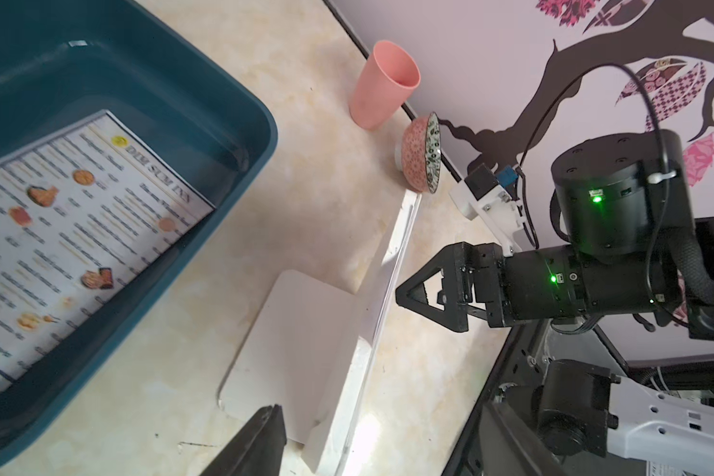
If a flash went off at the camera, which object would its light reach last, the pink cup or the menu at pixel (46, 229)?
The pink cup
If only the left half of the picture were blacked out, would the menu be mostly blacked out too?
Yes
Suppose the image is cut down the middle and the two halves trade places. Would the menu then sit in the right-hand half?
Yes
